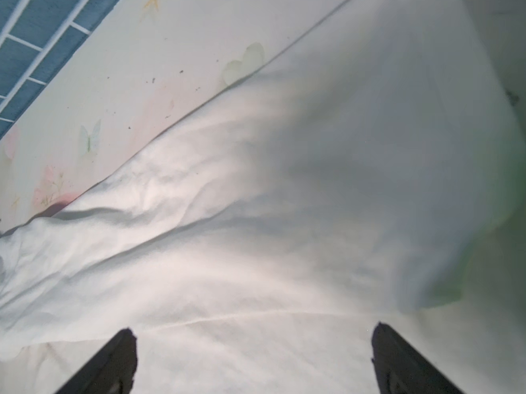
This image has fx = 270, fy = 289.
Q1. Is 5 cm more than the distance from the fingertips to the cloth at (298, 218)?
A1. No

